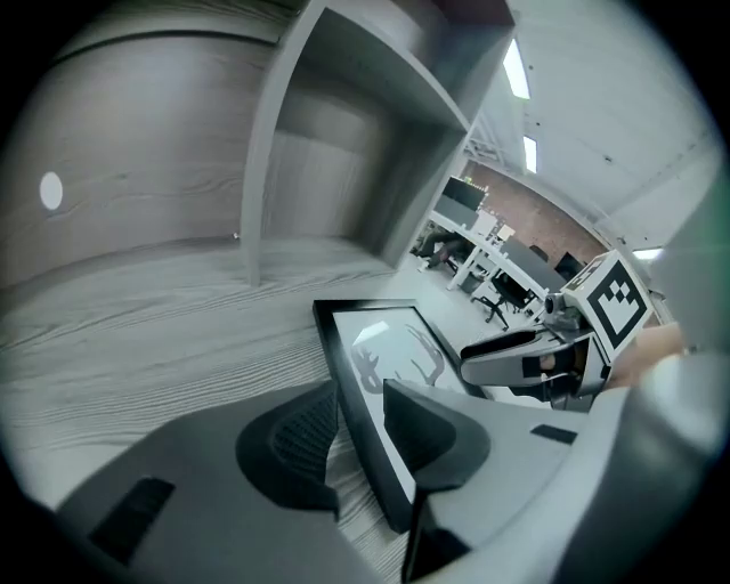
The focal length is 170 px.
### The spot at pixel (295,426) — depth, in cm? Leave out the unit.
6.2

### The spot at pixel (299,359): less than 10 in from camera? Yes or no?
yes

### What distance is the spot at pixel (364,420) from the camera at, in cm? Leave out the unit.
10.9

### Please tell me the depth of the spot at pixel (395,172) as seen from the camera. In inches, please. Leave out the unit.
11.7

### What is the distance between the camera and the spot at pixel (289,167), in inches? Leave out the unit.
8.3

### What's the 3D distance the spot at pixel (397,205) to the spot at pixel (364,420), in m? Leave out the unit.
0.339

